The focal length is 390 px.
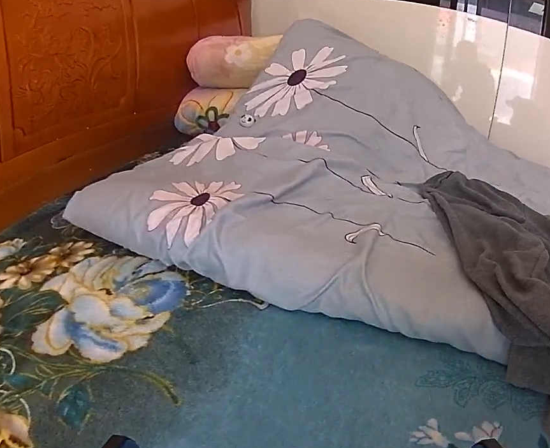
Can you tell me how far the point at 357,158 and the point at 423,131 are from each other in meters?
0.248

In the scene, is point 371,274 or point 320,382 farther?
point 371,274

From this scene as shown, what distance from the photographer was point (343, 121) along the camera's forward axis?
79.1 centimetres

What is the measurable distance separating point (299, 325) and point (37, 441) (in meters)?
0.283

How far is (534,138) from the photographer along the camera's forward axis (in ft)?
4.542

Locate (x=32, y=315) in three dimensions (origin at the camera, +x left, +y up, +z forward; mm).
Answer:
(294, -91, 397)

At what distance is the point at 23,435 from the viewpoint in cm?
25.1

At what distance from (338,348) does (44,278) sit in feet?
1.291

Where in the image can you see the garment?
[541, 270]

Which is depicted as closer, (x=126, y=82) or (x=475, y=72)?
(x=126, y=82)

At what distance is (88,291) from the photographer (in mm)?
444

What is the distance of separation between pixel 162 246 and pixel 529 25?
1652 millimetres

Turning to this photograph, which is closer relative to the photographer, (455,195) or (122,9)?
(455,195)

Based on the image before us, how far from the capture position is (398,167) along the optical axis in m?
0.762

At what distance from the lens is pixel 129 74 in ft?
2.845

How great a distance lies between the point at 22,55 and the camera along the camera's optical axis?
0.579m

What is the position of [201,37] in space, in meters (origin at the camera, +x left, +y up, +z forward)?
(0.225, 0.585, 1.102)

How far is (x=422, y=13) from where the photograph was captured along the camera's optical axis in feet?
4.563
